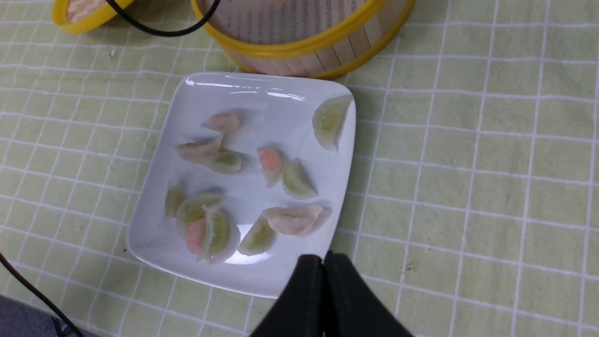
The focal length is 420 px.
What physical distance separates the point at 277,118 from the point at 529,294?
0.980 feet

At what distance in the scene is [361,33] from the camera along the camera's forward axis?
0.431 m

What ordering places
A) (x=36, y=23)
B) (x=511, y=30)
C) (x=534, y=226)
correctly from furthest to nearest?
(x=36, y=23) > (x=511, y=30) > (x=534, y=226)

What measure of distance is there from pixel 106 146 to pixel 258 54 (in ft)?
0.828

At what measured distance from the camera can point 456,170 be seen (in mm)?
405

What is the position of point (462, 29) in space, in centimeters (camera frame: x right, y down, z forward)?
(16.1, -15.4, 44.7)

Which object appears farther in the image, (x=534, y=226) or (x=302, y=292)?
(x=534, y=226)

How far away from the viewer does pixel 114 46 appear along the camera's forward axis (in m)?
0.608

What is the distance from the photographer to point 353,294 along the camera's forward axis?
0.091 meters

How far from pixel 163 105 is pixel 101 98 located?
107 mm

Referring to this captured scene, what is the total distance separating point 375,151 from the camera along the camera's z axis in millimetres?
437

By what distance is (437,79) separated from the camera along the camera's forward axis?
439 mm

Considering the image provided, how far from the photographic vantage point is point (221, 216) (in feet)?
1.504

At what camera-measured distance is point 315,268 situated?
10.4 centimetres

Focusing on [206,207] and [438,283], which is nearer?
[438,283]

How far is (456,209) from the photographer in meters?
0.394

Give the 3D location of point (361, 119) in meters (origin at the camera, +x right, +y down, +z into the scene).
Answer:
(0.057, -0.060, 0.452)

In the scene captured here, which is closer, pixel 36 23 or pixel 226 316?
pixel 226 316

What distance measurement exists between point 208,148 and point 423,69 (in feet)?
0.818

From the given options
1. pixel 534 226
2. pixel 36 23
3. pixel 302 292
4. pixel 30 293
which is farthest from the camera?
pixel 36 23

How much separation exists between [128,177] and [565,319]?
482mm

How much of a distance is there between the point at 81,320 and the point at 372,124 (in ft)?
1.300

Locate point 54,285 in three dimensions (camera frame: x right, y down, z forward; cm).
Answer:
(-30.7, 13.2, 51.5)
